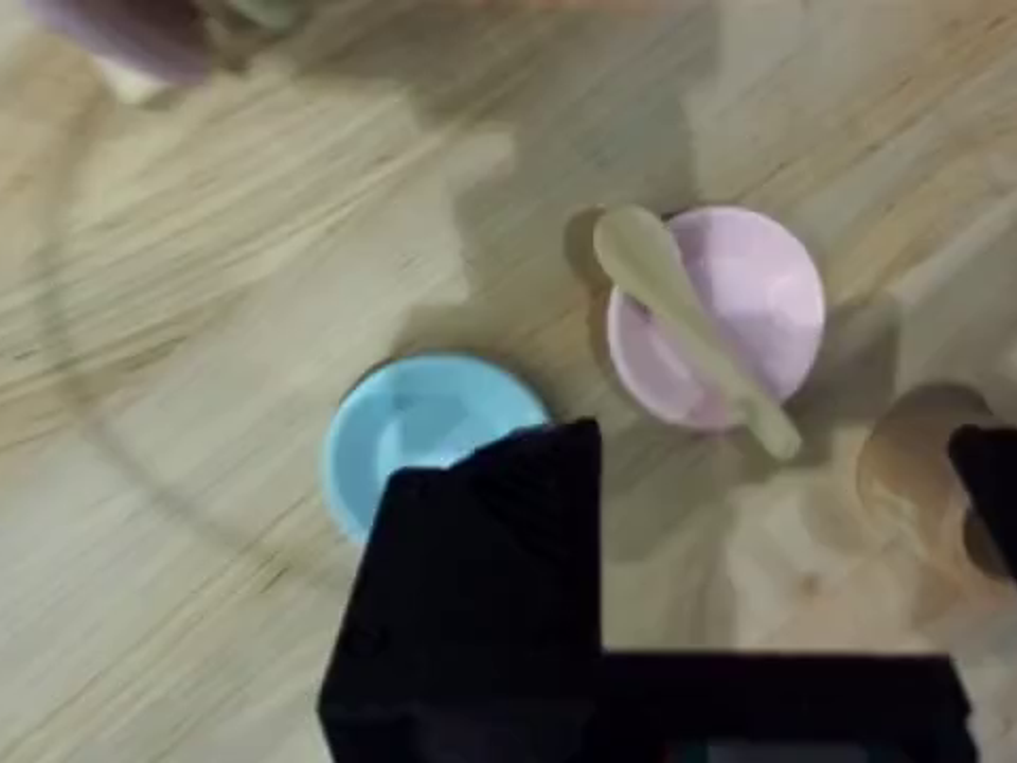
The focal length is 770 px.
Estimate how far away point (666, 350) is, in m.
0.276
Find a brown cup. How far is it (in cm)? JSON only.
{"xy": [929, 471], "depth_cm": 26.7}
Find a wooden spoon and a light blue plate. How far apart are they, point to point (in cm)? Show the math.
Wooden spoon: at (698, 331), depth ≈ 26.5 cm
Light blue plate: at (426, 433), depth ≈ 26.9 cm
Difference in the image plane ≈ 10.1 cm
Depth difference = 26.9 - 26.5 = 0.4 cm
Total distance = √(difference in the image plane² + depth difference²) = √(10.1² + 0.4²) = 10.1 cm
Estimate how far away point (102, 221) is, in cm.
23.8
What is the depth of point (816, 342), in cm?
28.0
